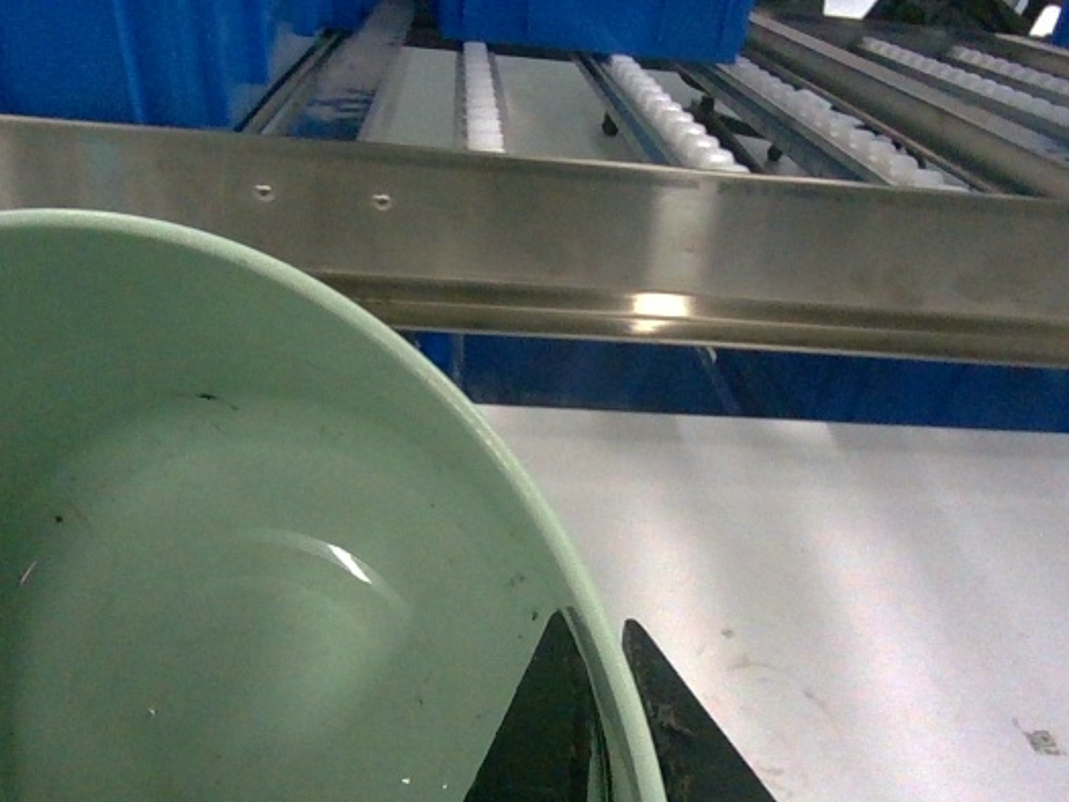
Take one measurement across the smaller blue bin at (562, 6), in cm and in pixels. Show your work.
True size ≈ 32.9 cm
Opposite edges: (437, 6), (751, 6)
Size in pixels = 751 - 437 = 314 px
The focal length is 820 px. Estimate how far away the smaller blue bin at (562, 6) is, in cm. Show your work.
Depth = focal length * true size / size in pixels = 820 * 32.9 / 314 = 85.9 cm
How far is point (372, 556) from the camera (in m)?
0.111
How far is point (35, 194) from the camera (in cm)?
39.4
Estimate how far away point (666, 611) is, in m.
0.448
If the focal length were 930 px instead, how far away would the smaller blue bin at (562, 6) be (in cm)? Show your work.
Depth = focal length * true size / size in pixels = 930 * 32.9 / 314 = 97.4 cm
